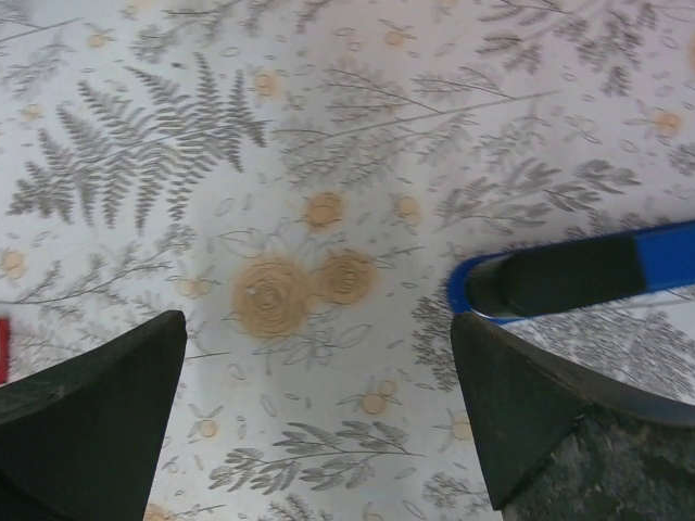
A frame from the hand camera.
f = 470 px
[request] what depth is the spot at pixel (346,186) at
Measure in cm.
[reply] 26.0 centimetres
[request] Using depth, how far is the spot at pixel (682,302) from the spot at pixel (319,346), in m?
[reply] 0.188 metres
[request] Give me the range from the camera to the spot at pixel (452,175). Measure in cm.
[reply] 25.9 centimetres
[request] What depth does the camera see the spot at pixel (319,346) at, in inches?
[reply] 9.8 inches
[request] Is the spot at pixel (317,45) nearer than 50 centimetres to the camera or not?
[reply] Yes
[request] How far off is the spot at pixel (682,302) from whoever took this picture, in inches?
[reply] 9.8 inches
